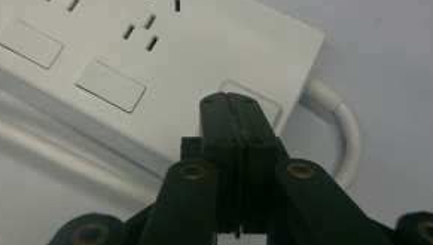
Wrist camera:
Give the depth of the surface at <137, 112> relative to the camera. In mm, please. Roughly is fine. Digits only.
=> 139
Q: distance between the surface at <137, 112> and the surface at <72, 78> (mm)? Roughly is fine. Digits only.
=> 34
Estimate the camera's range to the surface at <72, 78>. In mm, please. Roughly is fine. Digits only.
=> 140
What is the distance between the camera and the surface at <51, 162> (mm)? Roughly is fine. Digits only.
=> 157
